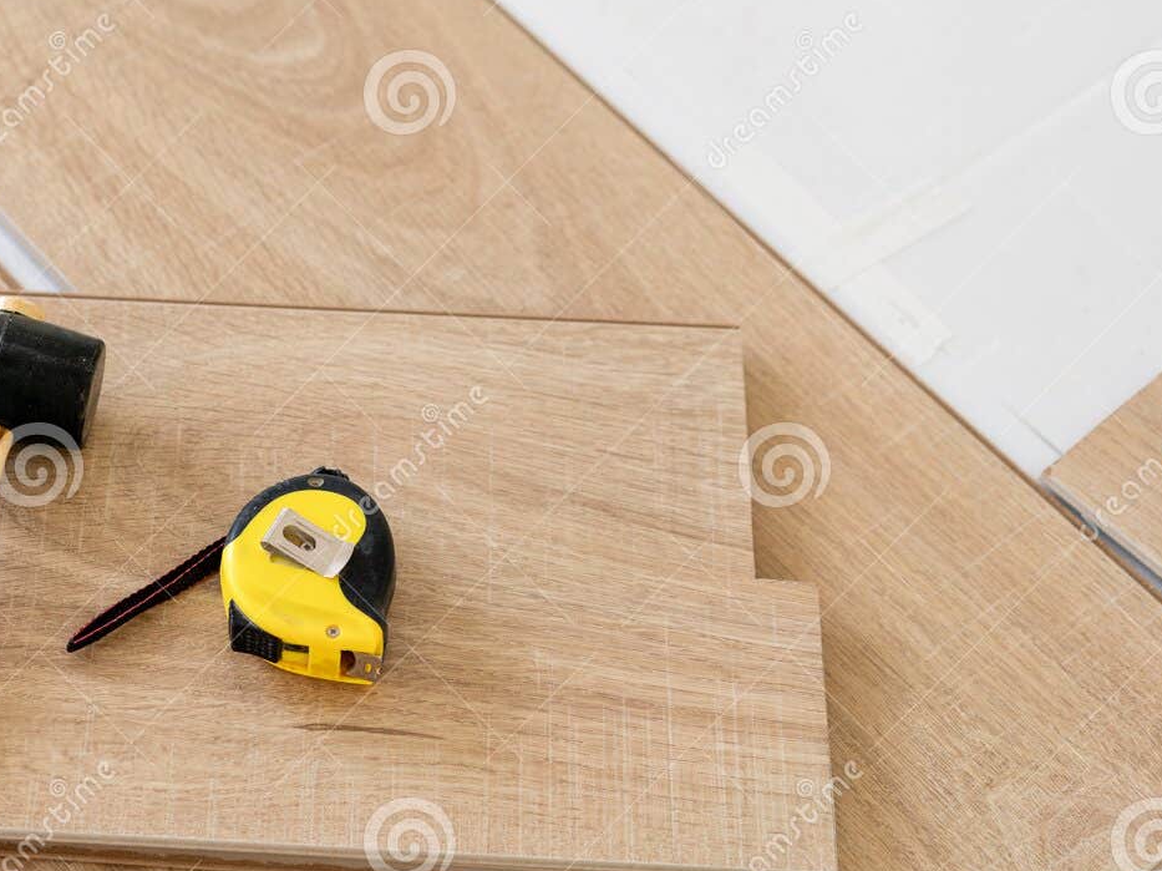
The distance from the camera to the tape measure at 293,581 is 100.3 cm.
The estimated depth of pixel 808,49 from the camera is 123.3 cm.
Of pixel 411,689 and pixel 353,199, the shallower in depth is pixel 411,689.
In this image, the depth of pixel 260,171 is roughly 117.8 cm.
